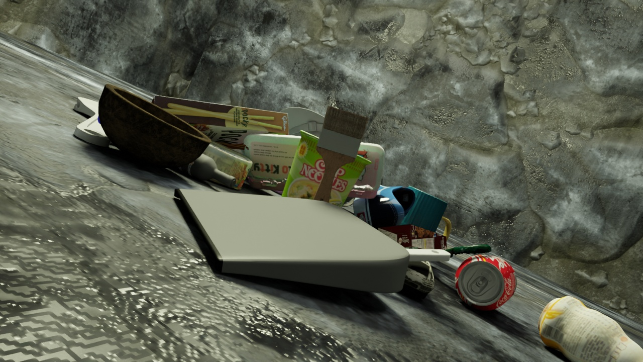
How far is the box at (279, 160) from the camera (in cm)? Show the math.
Endpoints: (243, 153), (383, 168)
True size ≈ 20.8 cm
Apparent size = sqrt((383 - 243)^2 + (168 - 153)^2) = 141 px
Focal length ≈ 460 px
Depth = focal length * true size / apparent size = 460 * 20.8 / 141 = 67.9 cm
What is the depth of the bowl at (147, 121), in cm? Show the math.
Endpoints: (99, 99), (200, 155)
True size ≈ 12.6 cm
Apparent size = sqrt((200 - 99)^2 + (155 - 99)^2) = 115 px
Depth = focal length * true size / apparent size = 460 * 12.6 / 115 = 50.4 cm
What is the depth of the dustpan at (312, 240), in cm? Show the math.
Endpoints: (195, 225), (449, 258)
True size ≈ 22.4 cm
Apparent size = sqrt((449 - 195)^2 + (258 - 225)^2) = 256 px
Depth = focal length * true size / apparent size = 460 * 22.4 / 256 = 40.2 cm
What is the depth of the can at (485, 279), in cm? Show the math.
Endpoints: (454, 281), (516, 281)
True size ≈ 7.6 cm
Apparent size = 516 - 454 = 62 px
Depth = focal length * true size / apparent size = 460 * 7.6 / 62 = 56.4 cm
